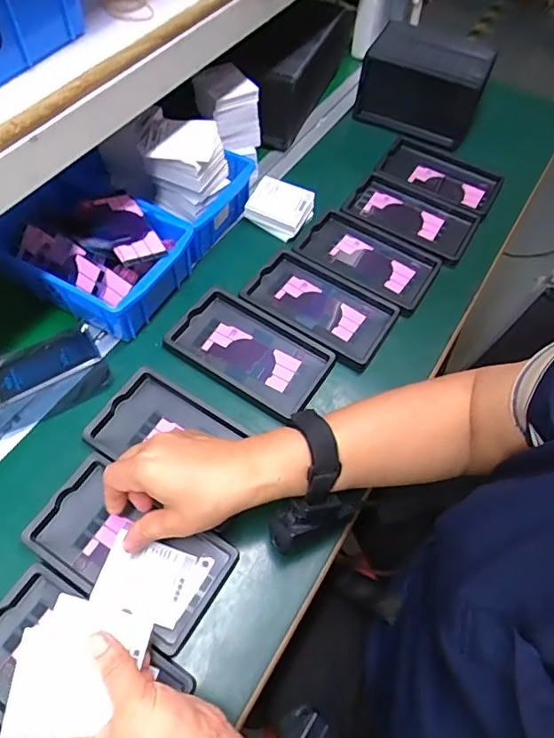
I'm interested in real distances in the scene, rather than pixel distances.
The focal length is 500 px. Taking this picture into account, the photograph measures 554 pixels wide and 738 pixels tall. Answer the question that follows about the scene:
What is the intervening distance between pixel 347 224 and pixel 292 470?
1.230 ft

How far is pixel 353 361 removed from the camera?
1.699 ft

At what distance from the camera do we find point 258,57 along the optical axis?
2.808 ft

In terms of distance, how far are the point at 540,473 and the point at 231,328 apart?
335 mm

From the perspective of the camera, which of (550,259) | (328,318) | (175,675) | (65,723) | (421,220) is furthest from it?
(550,259)

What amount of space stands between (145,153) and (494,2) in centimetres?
240.3

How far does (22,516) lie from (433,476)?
13.60 inches

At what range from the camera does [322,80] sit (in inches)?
31.91

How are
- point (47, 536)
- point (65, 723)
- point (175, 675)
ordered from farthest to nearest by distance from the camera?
point (47, 536) → point (175, 675) → point (65, 723)

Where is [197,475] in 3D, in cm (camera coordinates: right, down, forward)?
(-5.8, 7.8, 36.3)

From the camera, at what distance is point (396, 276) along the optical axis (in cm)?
59.8

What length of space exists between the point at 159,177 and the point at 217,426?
282mm

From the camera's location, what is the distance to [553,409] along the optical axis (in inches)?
12.37

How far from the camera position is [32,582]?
0.397 meters

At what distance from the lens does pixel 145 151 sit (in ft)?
1.682

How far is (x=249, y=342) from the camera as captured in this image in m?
0.539

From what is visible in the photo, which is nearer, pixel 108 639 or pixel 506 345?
pixel 108 639

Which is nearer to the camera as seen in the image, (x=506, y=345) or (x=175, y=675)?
(x=175, y=675)

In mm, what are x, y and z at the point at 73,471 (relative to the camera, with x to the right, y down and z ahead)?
(-181, 91, 446)

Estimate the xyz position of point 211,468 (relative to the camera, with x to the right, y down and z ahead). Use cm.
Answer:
(-4.8, 7.3, 36.7)

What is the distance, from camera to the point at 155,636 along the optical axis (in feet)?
1.262

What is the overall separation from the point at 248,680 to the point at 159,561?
0.370ft

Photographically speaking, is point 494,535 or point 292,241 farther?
point 292,241
